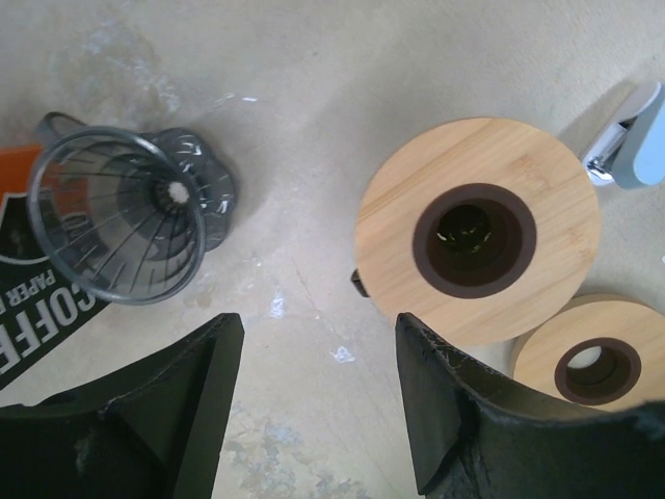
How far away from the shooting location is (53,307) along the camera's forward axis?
283 mm

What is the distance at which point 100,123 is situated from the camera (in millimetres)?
294

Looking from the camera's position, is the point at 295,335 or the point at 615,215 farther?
the point at 295,335

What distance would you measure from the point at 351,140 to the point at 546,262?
15.0 cm

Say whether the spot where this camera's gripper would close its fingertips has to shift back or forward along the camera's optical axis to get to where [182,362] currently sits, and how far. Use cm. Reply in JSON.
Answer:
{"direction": "back", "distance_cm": 5.5}

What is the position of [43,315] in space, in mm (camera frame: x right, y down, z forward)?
(-202, 43, 274)

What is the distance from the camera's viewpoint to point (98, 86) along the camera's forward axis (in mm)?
285

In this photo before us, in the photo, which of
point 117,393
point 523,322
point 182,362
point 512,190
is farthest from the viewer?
point 523,322

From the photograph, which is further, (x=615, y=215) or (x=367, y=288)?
(x=615, y=215)

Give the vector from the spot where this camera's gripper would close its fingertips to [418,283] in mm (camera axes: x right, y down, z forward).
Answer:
(50, -9, 64)

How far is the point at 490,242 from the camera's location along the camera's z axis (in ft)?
0.723

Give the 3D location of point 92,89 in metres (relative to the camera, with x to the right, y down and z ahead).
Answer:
(-0.175, -0.117, 0.286)

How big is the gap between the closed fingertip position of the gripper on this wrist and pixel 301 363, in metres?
0.217

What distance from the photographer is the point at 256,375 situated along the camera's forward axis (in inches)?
14.20

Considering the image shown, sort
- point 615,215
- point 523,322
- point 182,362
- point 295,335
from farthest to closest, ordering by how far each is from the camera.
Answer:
point 295,335, point 615,215, point 523,322, point 182,362

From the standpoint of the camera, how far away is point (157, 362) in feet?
0.303

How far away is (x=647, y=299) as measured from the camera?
0.303 m

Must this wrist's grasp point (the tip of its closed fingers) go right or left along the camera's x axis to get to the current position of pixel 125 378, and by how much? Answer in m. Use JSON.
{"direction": "left", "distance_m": 0.036}

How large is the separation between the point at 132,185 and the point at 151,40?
9.9 centimetres

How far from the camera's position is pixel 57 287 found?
288 mm

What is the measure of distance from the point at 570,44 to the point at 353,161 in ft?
0.506

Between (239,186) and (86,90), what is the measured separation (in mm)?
127

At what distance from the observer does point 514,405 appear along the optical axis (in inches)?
2.59

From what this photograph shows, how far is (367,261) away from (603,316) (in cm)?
19.2

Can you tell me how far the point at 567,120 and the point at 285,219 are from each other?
0.207 meters

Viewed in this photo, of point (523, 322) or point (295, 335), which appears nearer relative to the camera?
point (523, 322)

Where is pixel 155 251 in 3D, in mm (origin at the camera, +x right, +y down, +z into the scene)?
(-125, -1, 277)
